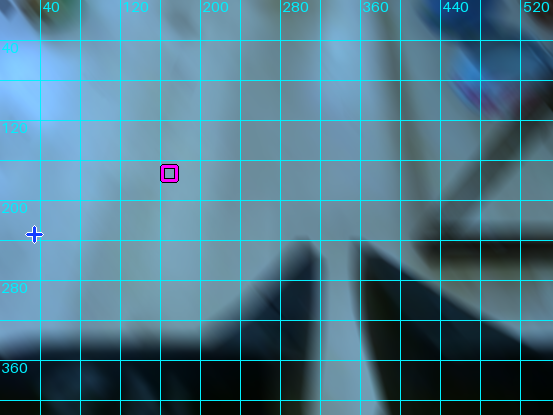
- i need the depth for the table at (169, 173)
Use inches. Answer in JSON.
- {"estimate_in": 12.5}
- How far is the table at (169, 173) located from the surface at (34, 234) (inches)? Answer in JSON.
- {"estimate_in": 4.2}
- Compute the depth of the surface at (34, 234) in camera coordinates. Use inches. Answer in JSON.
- {"estimate_in": 11.6}
